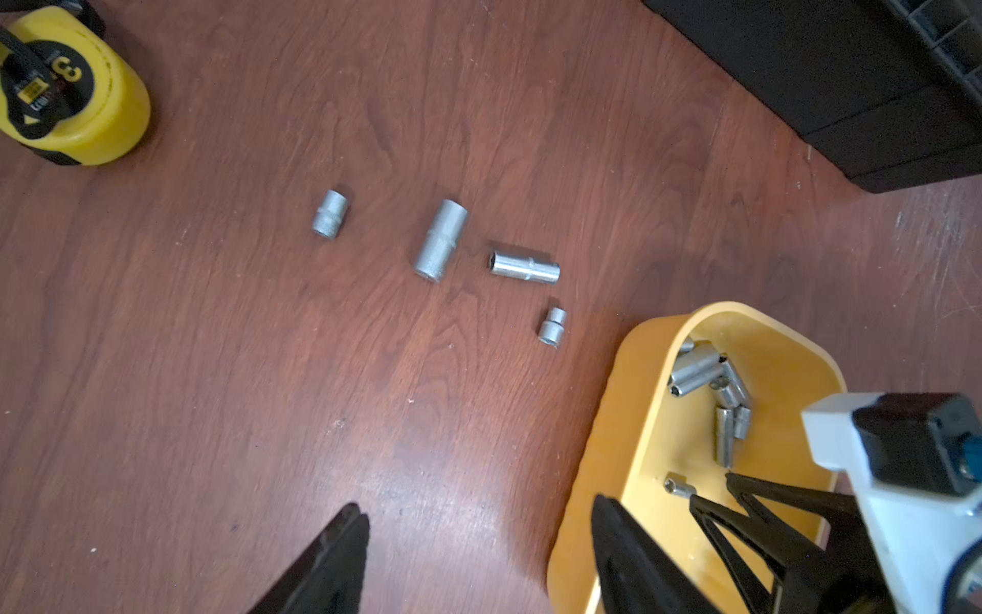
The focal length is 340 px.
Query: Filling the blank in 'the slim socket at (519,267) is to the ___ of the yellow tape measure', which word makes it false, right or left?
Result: left
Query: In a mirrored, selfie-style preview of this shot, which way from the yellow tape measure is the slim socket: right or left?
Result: left
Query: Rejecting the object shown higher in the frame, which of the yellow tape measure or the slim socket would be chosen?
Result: the slim socket
